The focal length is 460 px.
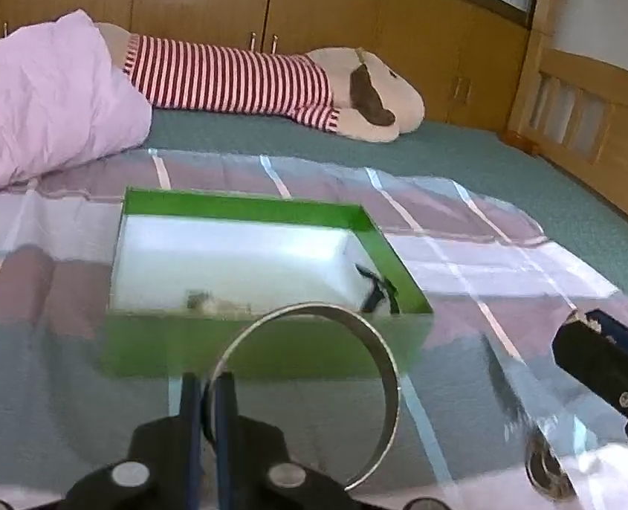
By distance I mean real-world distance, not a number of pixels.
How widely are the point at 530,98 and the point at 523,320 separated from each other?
137.0cm

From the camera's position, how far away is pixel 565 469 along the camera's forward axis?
35.1 centimetres

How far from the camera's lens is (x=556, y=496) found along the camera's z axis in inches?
12.72

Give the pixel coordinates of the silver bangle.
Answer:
(383, 370)

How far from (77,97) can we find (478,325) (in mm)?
647

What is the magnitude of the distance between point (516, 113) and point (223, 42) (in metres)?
1.169

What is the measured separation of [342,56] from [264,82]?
24.9cm

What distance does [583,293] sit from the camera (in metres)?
0.683

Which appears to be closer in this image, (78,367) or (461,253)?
(78,367)

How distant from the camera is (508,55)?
154.0 centimetres

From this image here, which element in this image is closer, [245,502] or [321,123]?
[245,502]

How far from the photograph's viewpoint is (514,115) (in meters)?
1.657

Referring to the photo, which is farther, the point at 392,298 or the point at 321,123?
the point at 321,123

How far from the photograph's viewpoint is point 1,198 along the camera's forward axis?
496 mm

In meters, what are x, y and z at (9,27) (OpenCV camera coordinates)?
(-0.777, -0.639, 0.917)

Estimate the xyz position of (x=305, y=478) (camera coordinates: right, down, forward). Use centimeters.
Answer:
(0.0, 4.0, 7.7)

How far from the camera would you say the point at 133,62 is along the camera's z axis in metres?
0.913

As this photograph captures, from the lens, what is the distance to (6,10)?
2.919 feet
